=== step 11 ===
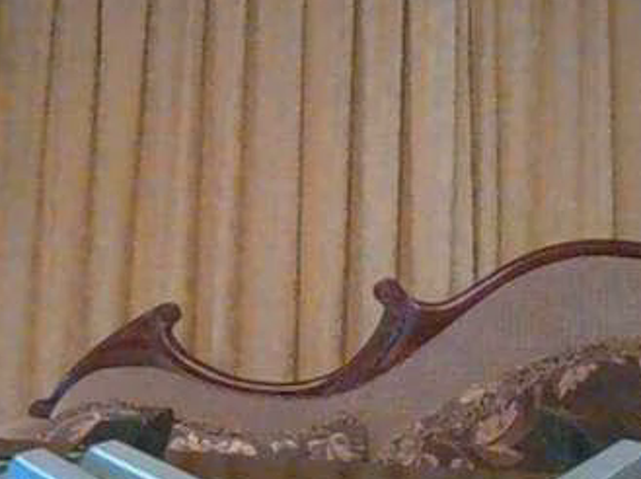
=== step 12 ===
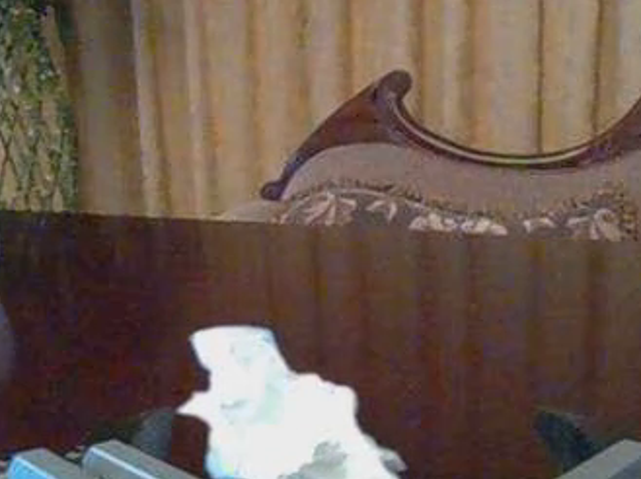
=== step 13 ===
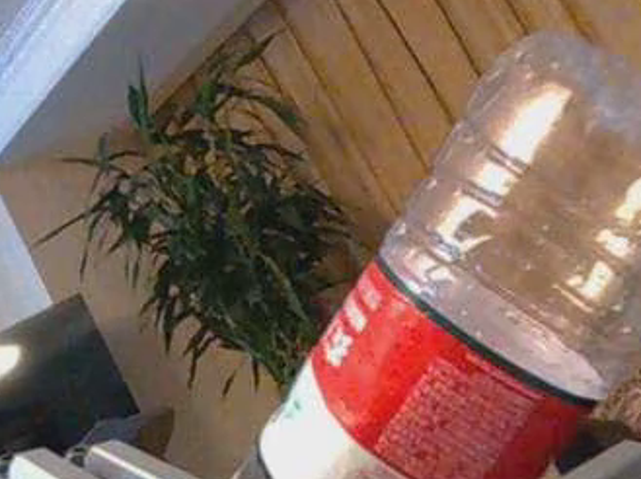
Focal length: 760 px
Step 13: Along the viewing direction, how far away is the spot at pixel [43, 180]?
~10.0ft.
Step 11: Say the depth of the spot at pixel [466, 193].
~7.8ft.
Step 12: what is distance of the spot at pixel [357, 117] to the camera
~5.9ft.
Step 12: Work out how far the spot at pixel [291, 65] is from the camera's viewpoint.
~7.9ft.
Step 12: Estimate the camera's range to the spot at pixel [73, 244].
~1.8ft.
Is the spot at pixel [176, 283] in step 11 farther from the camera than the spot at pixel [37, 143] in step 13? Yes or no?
No.
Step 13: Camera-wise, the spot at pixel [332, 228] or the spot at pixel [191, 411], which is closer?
The spot at pixel [332, 228].
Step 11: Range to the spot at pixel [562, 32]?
~7.8ft.
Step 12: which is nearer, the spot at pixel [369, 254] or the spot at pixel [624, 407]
The spot at pixel [624, 407].
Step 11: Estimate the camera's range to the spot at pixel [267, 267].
~8.0ft.
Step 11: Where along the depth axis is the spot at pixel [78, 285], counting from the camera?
~8.3ft.
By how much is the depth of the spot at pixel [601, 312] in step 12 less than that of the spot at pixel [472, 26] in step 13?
7.1ft.
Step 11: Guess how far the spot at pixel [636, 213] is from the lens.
~7.6ft.
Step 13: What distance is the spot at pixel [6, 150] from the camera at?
~9.3ft.
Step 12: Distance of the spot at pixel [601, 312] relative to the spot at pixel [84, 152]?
~8.6ft.
